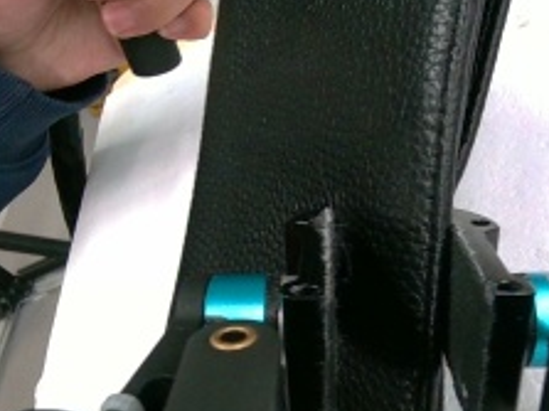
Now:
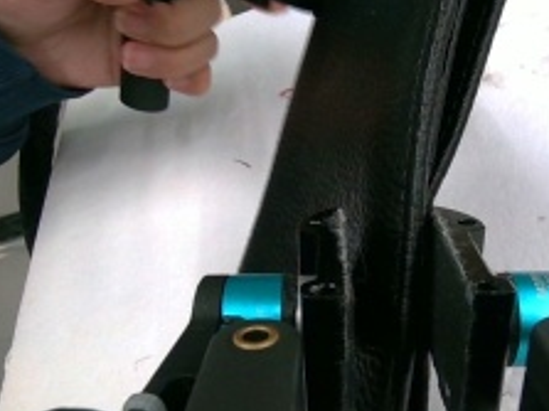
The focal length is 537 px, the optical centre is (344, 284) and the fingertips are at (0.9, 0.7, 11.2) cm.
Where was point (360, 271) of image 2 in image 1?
[345, 272]
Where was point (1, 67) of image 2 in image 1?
out of view
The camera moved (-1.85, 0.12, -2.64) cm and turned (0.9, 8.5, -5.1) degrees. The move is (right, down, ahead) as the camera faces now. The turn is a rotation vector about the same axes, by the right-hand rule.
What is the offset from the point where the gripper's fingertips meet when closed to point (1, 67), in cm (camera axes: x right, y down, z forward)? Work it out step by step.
Same point in image 1: out of view, so can't triangulate
Estimated depth: about 23.7 cm
Right of the camera: about -15.3 cm
Down from the camera: about -9.7 cm
From the fingertips = (right, down, depth) - fingertips = (-15.3, -9.7, 23.7) - (0.9, 0.7, 11.2) = (-16.2, -10.4, 12.5) cm
Is that point where the fingertips would close? no
